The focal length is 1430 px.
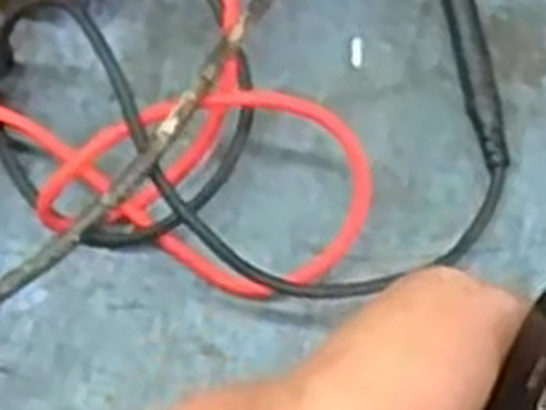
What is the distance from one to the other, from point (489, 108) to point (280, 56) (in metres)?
0.054

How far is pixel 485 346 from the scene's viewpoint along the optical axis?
0.775ft

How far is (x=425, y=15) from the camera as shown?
0.355 m

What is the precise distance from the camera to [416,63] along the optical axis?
1.154 ft

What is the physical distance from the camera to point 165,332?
329 mm

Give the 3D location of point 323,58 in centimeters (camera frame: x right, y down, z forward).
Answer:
(1.2, -3.6, 35.4)

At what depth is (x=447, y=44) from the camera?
351 millimetres

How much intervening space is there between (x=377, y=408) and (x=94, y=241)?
134 mm

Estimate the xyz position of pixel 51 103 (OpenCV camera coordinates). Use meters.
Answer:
(-0.053, -0.025, 0.351)

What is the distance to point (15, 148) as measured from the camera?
1.132 feet

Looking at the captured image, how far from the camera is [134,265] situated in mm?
336

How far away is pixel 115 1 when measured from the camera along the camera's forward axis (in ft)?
1.182

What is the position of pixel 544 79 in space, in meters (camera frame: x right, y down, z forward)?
(0.067, -0.031, 0.348)

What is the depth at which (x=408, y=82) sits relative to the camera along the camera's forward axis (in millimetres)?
350
